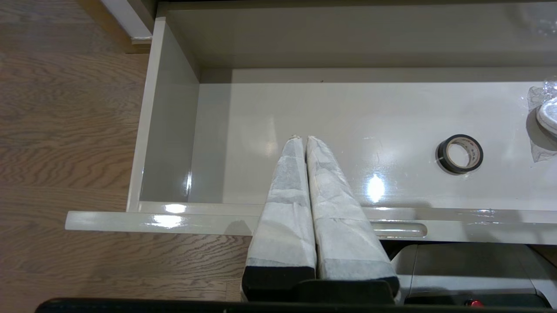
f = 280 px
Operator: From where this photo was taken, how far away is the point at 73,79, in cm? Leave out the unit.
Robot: 105.5
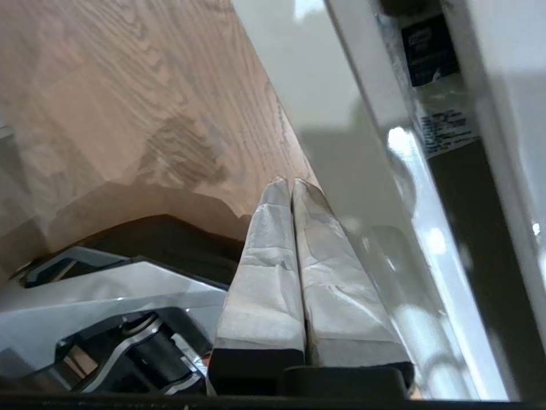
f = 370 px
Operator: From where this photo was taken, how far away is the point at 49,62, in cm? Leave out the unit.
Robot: 70.6
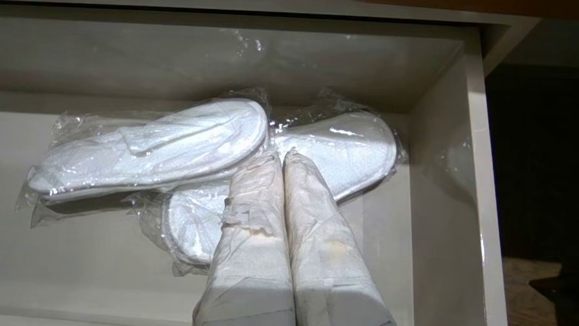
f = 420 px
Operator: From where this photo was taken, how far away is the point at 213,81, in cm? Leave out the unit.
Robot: 47.8
